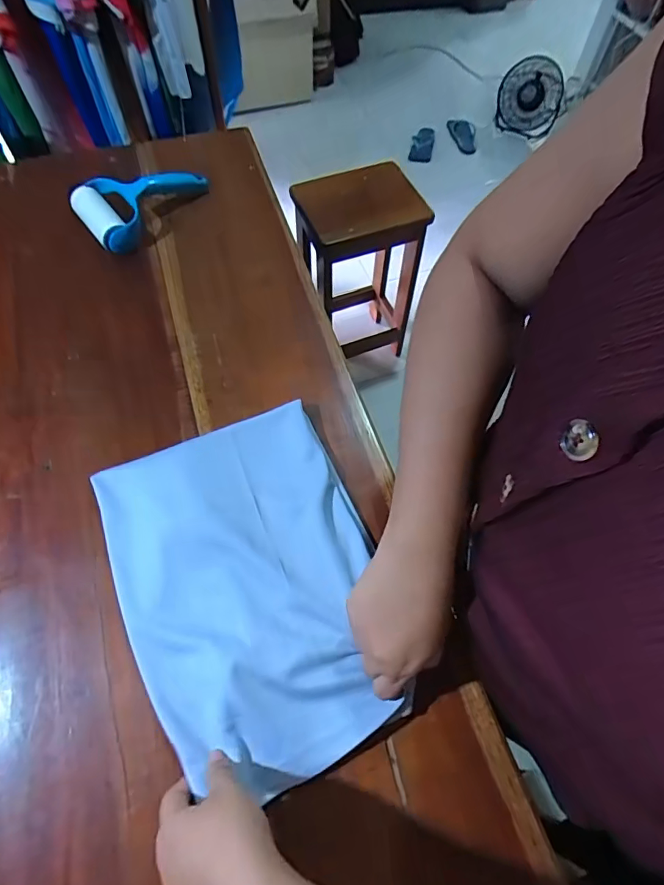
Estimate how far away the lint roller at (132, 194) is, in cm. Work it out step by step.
Edge pixels: (69, 191), (209, 191)
Real size ≈ 20.0 cm
Size in pixels = 209 − 69 = 140 px
Focal length ≈ 480 px
Distance from the camera = focal length × real size / size in pixels = 480 × 20.0 / 140 = 68.6 cm
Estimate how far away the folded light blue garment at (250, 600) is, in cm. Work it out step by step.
Edge pixels: (194, 437), (317, 776)
Real size ≈ 34.0 cm
Size in pixels = √((317 − 194)² + (776 − 437)²) = 361 px
Distance from the camera = focal length × real size / size in pixels = 480 × 34.0 / 361 = 45.2 cm
